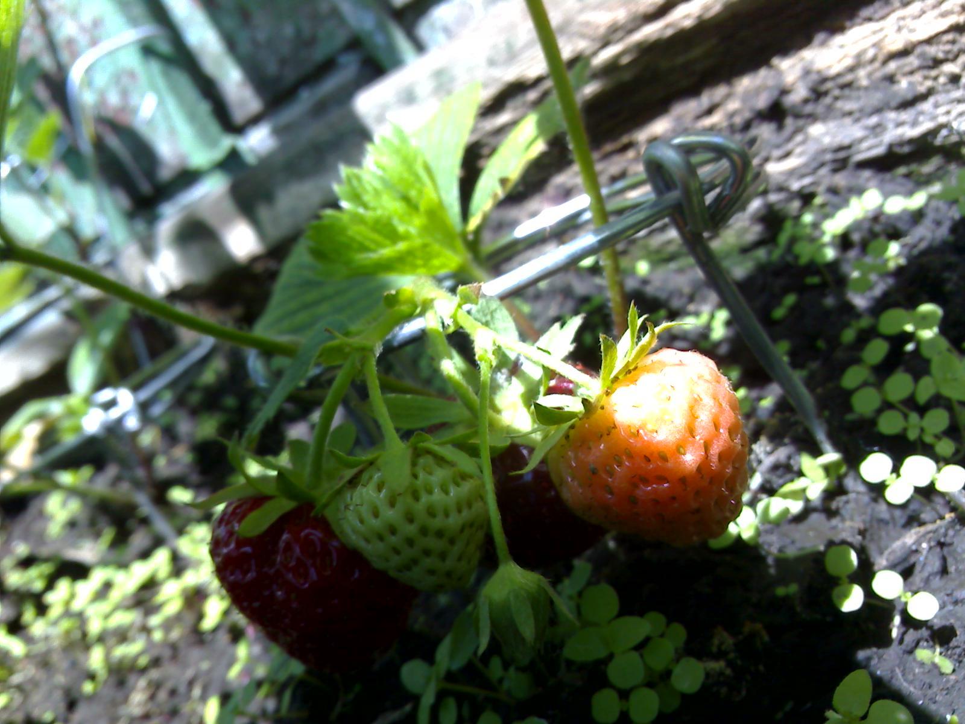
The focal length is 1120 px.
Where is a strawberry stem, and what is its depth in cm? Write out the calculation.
Location: (487, 460)
Edge pixels: (480, 346), (501, 564)
Span in pixels = sqrt((501 - 480)^2 + (564 - 346)^2) = 219 px
True span: about 3.3 cm
Depth = focal length * true span / span in pixels = 1120 * 3.3 / 219 = 16.9 cm
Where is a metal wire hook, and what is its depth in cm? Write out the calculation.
Location: (710, 218)
Edge pixels: (675, 140), (823, 450)
Span in pixels = sqrt((823 - 675)^2 + (450 - 140)^2) = 344 px
True span: about 6.0 cm
Depth = focal length * true span / span in pixels = 1120 * 6.0 / 344 = 19.5 cm
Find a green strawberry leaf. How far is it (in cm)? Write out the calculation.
Location: (518, 152)
Edge pixels: (466, 230), (586, 62)
Span in pixels = sqrt((586 - 466)^2 + (230 - 62)^2) = 206 px
True span: about 5.0 cm
Depth = focal length * true span / span in pixels = 1120 * 5.0 / 206 = 27.2 cm
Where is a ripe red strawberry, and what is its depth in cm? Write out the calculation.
Location: (308, 589)
Edge pixels: (213, 525), (391, 643)
Span in pixels = sqrt((391 - 213)^2 + (643 - 525)^2) = 214 px
True span: about 3.7 cm
Depth = focal length * true span / span in pixels = 1120 * 3.7 / 214 = 19.4 cm
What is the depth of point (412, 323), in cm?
19.4
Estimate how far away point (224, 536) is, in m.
0.20
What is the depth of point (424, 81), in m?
0.35
